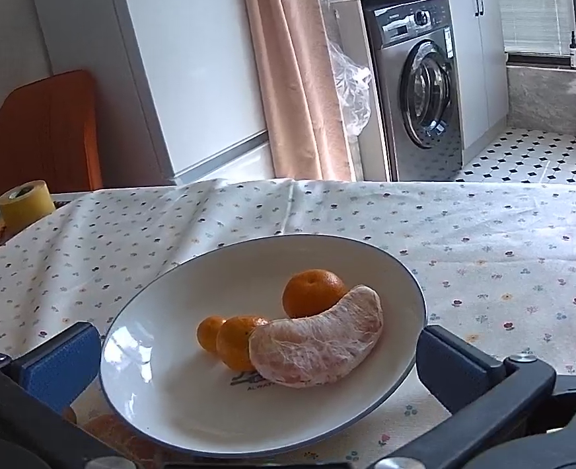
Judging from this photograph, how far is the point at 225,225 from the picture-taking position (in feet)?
1.68

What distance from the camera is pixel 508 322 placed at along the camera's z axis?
0.30 meters

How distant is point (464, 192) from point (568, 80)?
7.895ft

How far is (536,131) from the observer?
250.6cm

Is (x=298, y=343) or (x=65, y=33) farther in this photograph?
(x=65, y=33)

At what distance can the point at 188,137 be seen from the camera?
1.17 metres

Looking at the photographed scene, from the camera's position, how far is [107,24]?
1049mm

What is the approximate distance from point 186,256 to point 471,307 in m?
0.26

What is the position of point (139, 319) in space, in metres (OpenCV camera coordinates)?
(-0.106, 0.062, 0.340)

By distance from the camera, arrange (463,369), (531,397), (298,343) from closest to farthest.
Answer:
1. (531,397)
2. (463,369)
3. (298,343)

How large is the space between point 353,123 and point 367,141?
0.14 m

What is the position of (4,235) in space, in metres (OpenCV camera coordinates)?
(-0.404, 0.006, 0.624)

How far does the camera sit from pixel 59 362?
10.6 centimetres

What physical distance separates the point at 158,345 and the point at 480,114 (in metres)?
2.34

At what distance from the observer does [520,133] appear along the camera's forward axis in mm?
2537

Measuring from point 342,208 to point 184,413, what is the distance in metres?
0.29

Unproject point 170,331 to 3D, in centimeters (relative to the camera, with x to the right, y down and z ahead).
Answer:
(-8.4, 7.1, 34.6)

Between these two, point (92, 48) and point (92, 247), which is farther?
point (92, 48)

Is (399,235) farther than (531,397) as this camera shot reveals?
Yes

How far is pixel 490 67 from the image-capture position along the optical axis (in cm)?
233.5

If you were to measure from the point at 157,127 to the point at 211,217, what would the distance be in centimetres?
67.9

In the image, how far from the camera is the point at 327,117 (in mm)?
1404

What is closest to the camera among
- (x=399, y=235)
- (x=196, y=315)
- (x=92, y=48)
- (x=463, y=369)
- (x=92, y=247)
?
(x=463, y=369)
